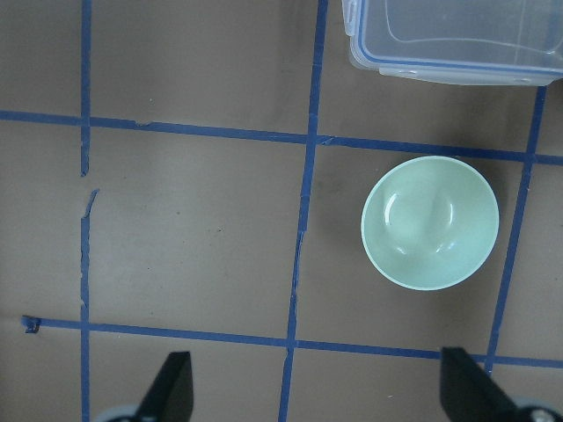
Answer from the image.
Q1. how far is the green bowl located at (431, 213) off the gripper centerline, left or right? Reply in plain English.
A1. Compared with the fingertips, the green bowl located at (431, 213) sits off to the side by 0.150 m right.

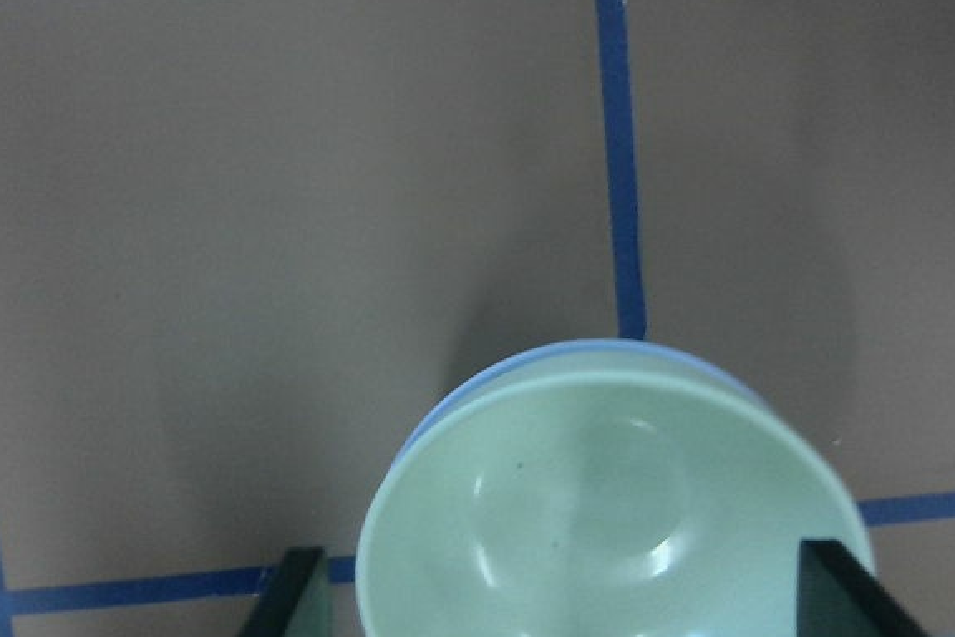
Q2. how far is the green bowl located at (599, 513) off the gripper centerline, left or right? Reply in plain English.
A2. Compared with the fingertips, the green bowl located at (599, 513) sits off to the side by 0.022 m right.

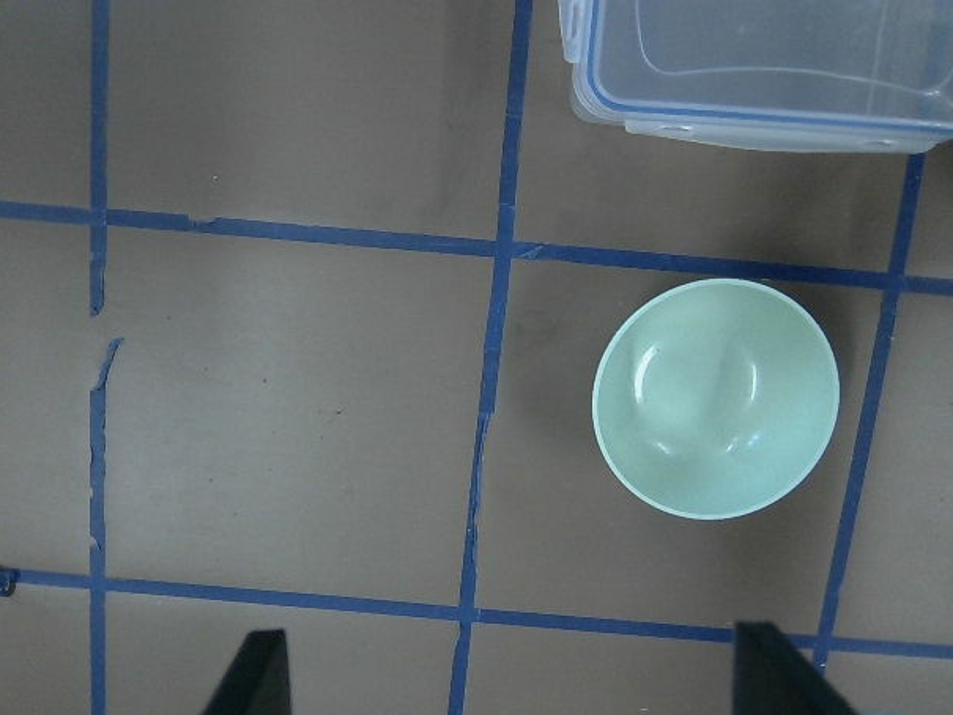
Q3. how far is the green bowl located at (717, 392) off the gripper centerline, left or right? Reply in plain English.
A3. Compared with the fingertips, the green bowl located at (717, 392) sits off to the side by 0.150 m right.

